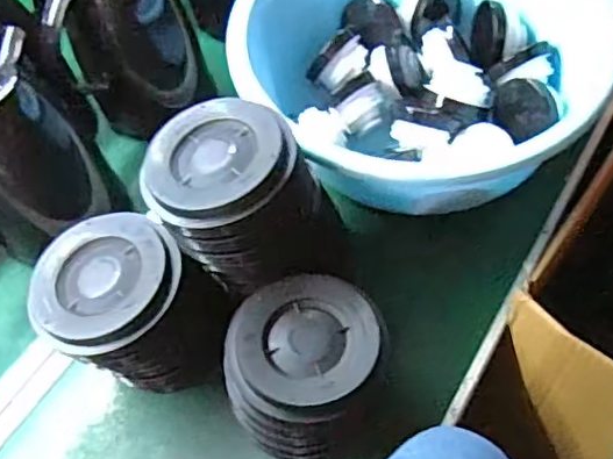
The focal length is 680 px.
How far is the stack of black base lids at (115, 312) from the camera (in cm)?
58.3
